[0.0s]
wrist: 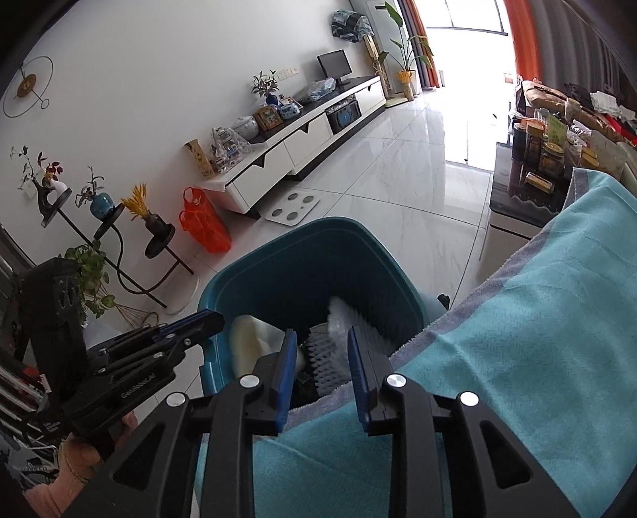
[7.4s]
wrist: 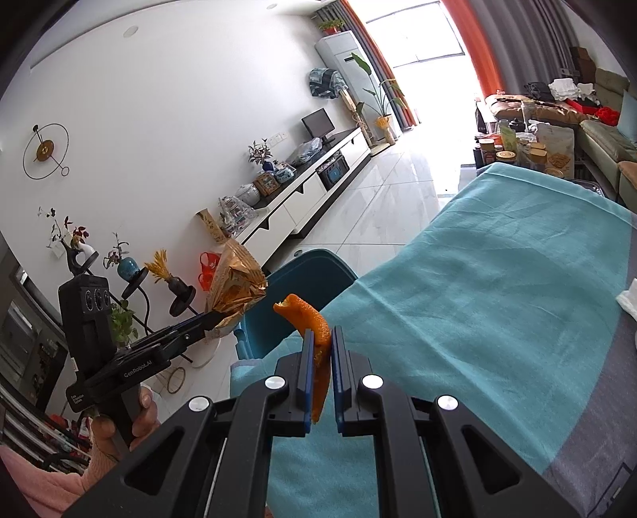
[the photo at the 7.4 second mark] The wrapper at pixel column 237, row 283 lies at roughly 0.2 m from the camera.
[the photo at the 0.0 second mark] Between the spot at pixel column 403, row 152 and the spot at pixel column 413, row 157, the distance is 0.1 m.
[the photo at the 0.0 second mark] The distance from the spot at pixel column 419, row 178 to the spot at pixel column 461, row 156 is 0.4 m.
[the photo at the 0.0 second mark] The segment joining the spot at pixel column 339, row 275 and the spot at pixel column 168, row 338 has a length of 0.2 m.
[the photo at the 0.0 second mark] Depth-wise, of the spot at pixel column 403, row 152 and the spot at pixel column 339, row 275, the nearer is the spot at pixel column 339, row 275.
